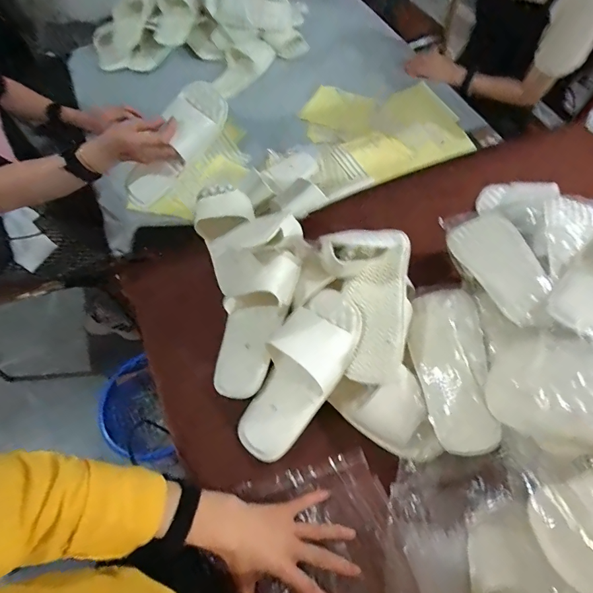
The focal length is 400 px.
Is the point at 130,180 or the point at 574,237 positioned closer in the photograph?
the point at 574,237

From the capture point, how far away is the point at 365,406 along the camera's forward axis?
53.4cm

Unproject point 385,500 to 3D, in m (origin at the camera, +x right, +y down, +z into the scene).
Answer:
(0.114, 0.259, 0.507)

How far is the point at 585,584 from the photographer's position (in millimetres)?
389

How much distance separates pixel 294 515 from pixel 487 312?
37.1 cm

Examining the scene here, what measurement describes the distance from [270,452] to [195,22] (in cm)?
116.4

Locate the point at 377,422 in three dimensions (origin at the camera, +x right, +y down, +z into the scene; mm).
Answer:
(109, 170, 537)

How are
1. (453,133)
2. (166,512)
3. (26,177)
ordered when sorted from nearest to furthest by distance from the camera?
(166,512) → (26,177) → (453,133)

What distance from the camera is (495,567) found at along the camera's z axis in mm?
440

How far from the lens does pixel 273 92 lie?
1.269m

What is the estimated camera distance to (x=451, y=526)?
49.3 cm

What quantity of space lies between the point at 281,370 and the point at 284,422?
0.072 metres

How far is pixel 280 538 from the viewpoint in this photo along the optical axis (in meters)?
0.445

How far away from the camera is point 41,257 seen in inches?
37.57

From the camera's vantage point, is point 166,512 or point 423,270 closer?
point 166,512

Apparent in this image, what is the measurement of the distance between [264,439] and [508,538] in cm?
31.1

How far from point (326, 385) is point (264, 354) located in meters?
0.098

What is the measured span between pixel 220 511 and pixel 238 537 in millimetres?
33

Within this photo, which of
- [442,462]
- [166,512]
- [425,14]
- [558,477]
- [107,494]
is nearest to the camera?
[107,494]

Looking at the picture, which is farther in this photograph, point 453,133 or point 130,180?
point 453,133

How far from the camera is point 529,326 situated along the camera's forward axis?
1.602ft

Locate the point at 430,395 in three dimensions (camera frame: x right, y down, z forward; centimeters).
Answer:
(17.7, 13.1, 52.8)

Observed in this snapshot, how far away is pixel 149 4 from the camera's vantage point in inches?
46.51
